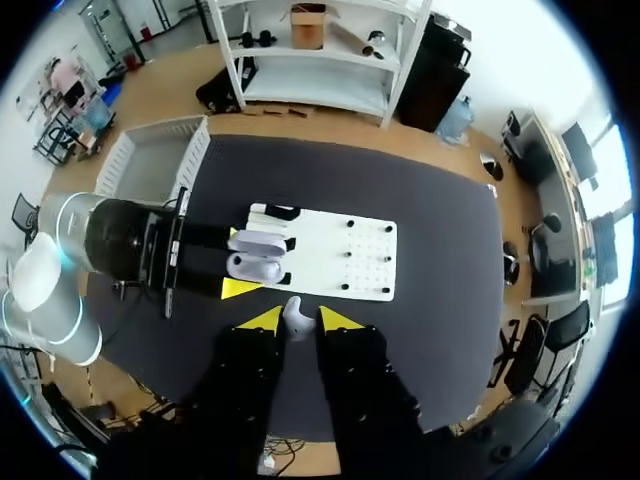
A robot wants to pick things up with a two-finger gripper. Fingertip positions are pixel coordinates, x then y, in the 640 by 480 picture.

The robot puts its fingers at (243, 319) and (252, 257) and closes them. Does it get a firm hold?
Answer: No

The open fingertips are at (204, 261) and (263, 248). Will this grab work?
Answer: No

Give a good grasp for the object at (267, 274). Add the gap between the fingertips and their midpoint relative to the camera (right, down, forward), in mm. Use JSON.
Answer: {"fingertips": [[227, 287], [238, 224]], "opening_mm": 67, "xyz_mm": [-78, 22, 209]}

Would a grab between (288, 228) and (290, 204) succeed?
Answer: Yes

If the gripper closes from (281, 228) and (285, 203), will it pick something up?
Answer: Yes

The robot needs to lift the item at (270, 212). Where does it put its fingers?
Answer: [[280, 226], [285, 205]]

